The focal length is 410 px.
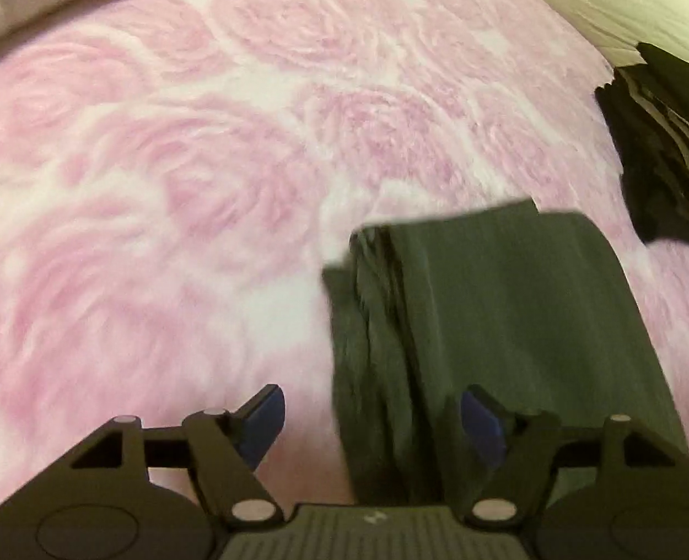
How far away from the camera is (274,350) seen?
0.602 ft

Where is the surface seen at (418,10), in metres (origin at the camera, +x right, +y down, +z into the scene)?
(0.068, -0.273, 0.341)

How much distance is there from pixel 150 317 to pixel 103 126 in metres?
0.109

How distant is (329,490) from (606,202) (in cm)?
39.2

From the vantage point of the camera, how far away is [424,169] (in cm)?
26.2

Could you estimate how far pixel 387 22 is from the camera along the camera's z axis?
1.014 feet

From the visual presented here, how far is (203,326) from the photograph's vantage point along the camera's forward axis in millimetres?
174

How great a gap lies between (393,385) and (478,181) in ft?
0.590

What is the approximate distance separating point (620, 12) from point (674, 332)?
607mm

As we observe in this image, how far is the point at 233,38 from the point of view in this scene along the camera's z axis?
9.20 inches

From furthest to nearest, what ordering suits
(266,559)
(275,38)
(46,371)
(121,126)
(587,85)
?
(587,85) → (275,38) → (121,126) → (46,371) → (266,559)

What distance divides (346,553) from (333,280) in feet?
0.513

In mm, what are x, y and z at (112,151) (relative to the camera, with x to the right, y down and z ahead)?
(-120, -67, 178)

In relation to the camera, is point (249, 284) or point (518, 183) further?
point (518, 183)

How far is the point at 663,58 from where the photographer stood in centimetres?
40.3

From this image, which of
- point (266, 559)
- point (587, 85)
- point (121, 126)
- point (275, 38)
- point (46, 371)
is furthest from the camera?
point (587, 85)

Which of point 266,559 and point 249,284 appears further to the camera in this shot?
point 249,284

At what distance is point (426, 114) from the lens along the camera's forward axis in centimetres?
28.3

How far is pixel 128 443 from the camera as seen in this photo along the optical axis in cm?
7.8

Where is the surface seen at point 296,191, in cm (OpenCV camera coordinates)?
(-2.6, -4.8, 21.6)

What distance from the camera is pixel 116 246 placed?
0.548 feet

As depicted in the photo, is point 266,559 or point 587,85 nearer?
point 266,559

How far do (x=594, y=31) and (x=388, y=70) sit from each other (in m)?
0.609
